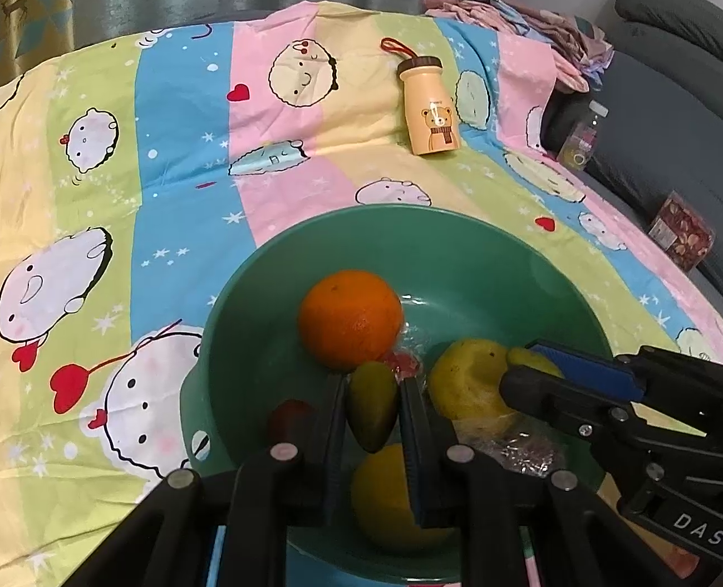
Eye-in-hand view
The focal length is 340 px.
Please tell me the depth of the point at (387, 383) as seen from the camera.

Approx. 11.5cm.

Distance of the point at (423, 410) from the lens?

Approx. 9.6cm.

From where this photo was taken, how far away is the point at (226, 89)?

Approx. 33.3cm.

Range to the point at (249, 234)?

Approx. 29.4cm.

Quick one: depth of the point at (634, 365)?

Approx. 11.4cm.

